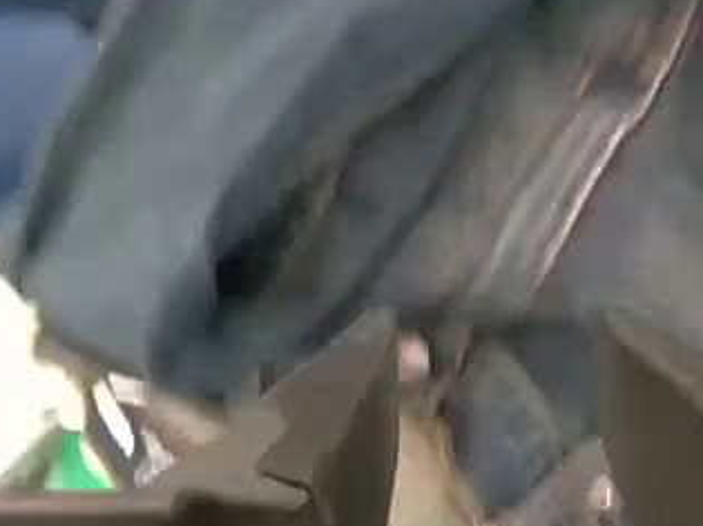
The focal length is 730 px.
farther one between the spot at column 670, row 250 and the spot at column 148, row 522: The spot at column 670, row 250
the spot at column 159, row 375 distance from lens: 224 mm
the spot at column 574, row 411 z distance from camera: 241 mm
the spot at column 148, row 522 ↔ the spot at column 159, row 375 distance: 196 mm
